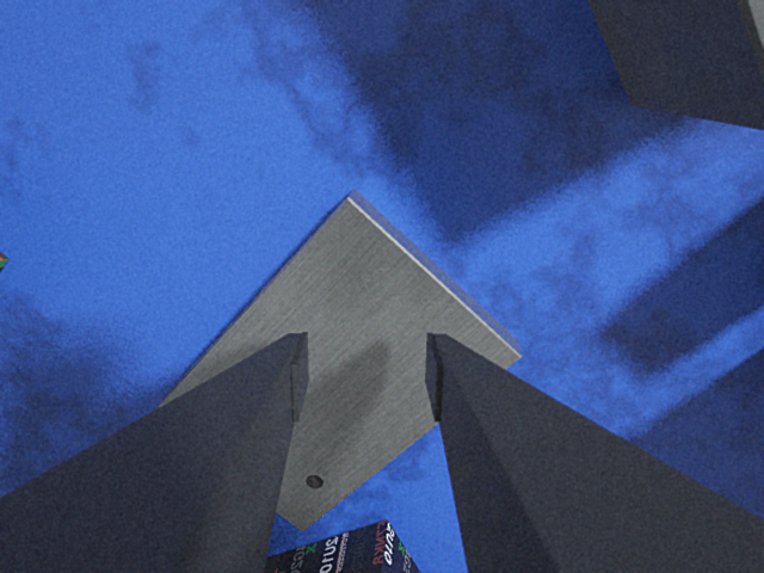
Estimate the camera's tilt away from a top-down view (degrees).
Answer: 23°
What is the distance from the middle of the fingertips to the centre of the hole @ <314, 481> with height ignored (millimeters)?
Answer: 62 mm
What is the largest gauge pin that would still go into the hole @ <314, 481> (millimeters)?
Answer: 6 mm
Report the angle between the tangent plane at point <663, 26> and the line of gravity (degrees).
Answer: 0°
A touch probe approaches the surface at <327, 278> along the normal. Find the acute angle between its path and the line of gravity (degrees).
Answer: 0°
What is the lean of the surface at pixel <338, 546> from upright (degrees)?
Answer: 0°
